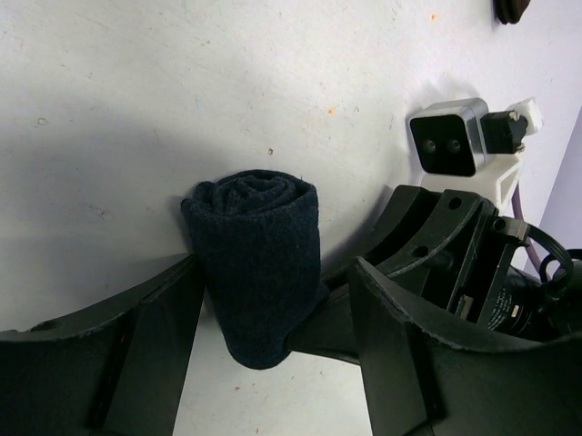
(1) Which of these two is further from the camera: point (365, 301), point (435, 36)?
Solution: point (435, 36)
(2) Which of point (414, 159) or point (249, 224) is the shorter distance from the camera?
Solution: point (249, 224)
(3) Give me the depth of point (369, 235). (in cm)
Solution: ~21.0 cm
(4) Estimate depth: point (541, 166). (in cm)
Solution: ~50.0 cm
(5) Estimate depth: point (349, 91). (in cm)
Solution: ~19.0 cm
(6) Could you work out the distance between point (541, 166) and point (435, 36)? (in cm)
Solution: ~37.9 cm
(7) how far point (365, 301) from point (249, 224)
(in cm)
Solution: ~4.7 cm
